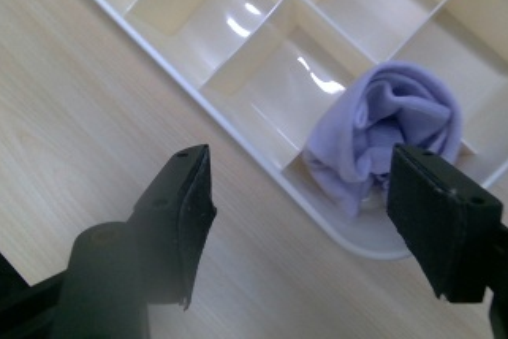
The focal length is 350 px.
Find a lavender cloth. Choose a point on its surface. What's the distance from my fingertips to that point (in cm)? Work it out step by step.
Where the fingertips would meet: pixel (297, 168), depth ~ 11.2 cm
Lavender cloth: pixel (398, 108), depth ~ 15.0 cm
Ahead = object depth - fingertip depth = 15.0 - 11.2 = 3.8 cm
Right of the fingertips ~ 4.7 cm
Down from the fingertips ~ -2.4 cm
Distance = sqrt(ahead**2 + right**2 + down**2) = sqrt(3.8**2 + 4.7**2 + (-2.4)**2) = 6.5 cm
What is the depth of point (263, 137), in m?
0.21
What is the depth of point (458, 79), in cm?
19.7
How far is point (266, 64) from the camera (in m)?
0.21
